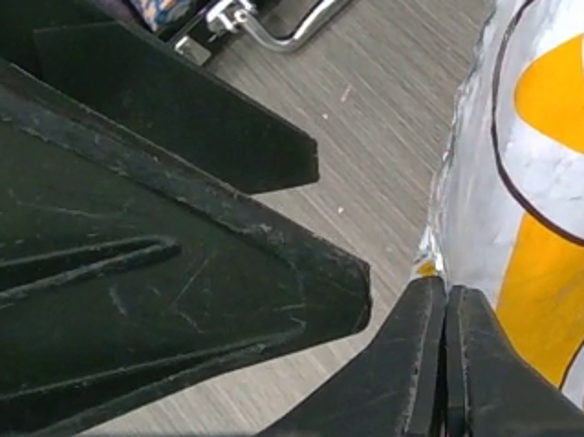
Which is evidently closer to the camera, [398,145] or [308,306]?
[308,306]

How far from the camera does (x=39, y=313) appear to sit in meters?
0.129

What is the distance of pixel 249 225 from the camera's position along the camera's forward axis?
12.8cm

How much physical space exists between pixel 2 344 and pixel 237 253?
3.7 centimetres

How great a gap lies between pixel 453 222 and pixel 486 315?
0.034 m

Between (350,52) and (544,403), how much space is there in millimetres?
387

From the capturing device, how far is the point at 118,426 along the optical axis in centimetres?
47.4

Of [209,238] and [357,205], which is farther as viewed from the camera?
[357,205]

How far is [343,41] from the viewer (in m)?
0.458

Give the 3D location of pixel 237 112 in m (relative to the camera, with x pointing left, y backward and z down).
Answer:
(0.013, -0.206, -0.027)

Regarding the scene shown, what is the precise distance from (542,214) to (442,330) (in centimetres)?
5.3

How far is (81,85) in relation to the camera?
0.659ft

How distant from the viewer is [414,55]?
17.17 inches

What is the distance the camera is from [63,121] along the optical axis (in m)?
0.116

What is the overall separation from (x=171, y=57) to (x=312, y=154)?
0.042 m

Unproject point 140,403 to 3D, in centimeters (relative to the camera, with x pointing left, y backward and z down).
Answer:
(2.3, -13.1, 2.9)

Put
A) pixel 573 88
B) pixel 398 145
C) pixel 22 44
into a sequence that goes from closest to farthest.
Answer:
1. pixel 573 88
2. pixel 22 44
3. pixel 398 145

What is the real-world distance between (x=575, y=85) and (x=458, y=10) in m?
0.293

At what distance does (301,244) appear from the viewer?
0.131 metres

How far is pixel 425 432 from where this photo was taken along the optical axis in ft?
0.267

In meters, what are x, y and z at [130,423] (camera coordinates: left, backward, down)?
(0.087, -0.472, 0.115)

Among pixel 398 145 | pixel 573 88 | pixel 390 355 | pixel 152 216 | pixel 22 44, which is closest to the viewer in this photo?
pixel 390 355

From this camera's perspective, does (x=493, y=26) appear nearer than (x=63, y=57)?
Yes
